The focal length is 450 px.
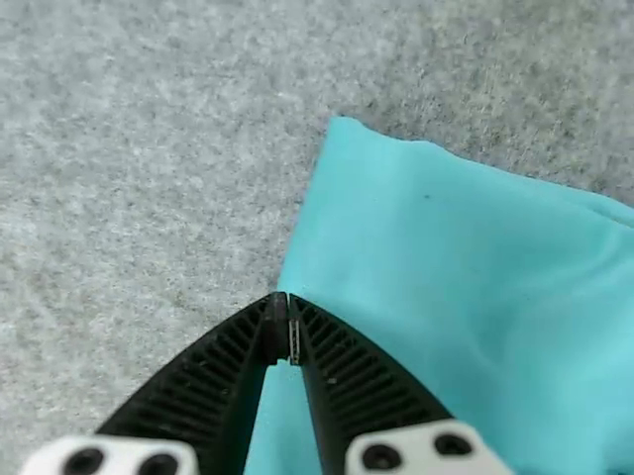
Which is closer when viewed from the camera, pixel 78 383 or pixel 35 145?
pixel 35 145

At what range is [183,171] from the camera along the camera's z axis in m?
0.15

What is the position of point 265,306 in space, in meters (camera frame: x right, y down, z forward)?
(-0.011, 0.021, 0.129)

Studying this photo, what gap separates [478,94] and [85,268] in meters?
0.15

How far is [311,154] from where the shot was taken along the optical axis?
15.2cm

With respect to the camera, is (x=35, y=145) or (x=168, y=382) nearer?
(x=168, y=382)

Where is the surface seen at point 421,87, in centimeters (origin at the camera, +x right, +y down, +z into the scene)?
(3.8, -4.8, 14.9)

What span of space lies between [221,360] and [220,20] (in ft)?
0.34

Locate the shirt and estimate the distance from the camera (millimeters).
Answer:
[446, 297], 147 millimeters

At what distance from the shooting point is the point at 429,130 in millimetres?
153

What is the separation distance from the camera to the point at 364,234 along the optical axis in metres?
0.14

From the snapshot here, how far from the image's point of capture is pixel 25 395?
16.7 cm

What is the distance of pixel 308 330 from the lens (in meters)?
0.12

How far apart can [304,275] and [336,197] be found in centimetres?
2.8

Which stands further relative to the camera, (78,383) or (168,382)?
(78,383)

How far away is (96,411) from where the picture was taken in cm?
17.1

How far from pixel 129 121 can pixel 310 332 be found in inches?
3.53

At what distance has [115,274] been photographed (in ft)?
0.52
